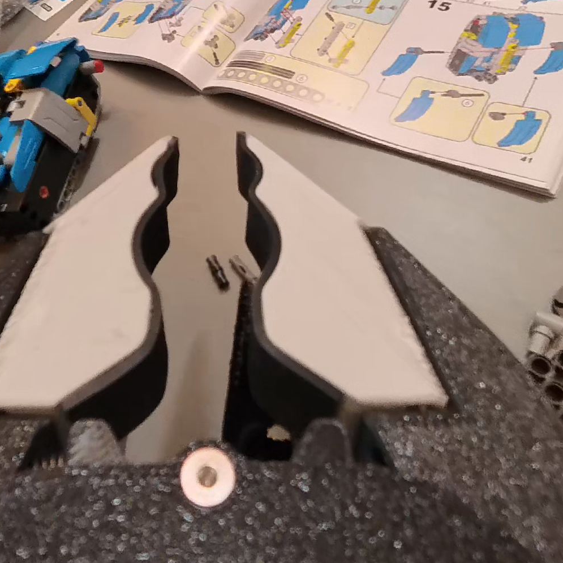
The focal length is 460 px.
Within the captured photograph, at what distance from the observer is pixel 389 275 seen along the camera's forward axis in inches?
3.49

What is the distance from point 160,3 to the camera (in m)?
0.290

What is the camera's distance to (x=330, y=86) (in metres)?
0.231

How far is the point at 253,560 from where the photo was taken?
0.170 ft

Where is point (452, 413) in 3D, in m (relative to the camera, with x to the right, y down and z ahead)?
(0.022, 0.016, 0.071)

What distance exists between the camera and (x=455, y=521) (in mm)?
57

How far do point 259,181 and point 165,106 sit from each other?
0.631 feet

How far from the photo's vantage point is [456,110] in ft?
0.713

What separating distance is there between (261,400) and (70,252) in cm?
4.4

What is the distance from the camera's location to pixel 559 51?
21.9 centimetres

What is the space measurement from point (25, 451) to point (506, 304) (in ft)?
0.554

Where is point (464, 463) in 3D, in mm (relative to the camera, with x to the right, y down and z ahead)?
(22, 21, 66)

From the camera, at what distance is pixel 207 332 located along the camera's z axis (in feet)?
0.662

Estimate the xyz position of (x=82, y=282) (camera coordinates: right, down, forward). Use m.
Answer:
(-0.036, 0.000, 0.079)

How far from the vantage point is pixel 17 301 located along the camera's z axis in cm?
7.5
